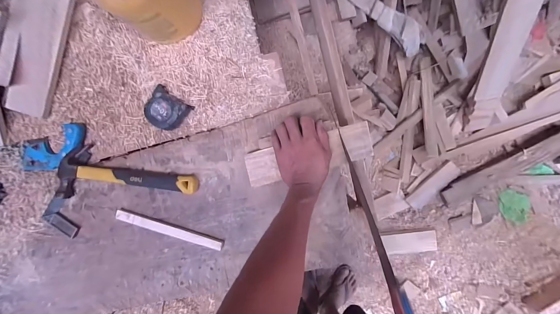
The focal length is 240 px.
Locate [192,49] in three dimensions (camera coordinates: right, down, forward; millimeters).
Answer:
(-196, -240, 542)

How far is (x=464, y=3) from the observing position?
0.86 m

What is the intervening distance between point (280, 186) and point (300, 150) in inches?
4.65

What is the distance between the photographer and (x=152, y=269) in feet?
1.83

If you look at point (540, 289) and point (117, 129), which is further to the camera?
point (540, 289)

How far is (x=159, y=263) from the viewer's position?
1.832 feet

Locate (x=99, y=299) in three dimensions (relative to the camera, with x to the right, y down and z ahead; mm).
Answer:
(-436, 343, 584)

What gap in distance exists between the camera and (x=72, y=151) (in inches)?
22.29

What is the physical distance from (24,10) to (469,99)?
1.36 metres

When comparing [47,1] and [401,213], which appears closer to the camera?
[47,1]

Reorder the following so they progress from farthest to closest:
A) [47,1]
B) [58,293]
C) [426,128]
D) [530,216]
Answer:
1. [530,216]
2. [426,128]
3. [58,293]
4. [47,1]

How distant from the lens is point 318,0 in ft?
1.81

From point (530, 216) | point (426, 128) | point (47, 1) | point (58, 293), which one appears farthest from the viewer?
point (530, 216)

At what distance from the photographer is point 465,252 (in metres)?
1.14

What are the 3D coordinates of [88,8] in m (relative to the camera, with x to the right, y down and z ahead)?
(-0.439, -0.342, 0.555)

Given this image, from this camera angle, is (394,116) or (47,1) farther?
(394,116)

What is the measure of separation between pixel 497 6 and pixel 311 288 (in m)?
1.28

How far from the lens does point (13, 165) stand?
58.5cm

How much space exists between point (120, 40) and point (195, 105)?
217 millimetres

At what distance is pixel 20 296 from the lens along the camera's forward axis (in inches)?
22.41

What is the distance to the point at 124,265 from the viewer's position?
22.30 inches

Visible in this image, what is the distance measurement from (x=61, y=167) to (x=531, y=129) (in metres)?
1.63

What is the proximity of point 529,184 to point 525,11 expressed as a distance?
0.74 metres
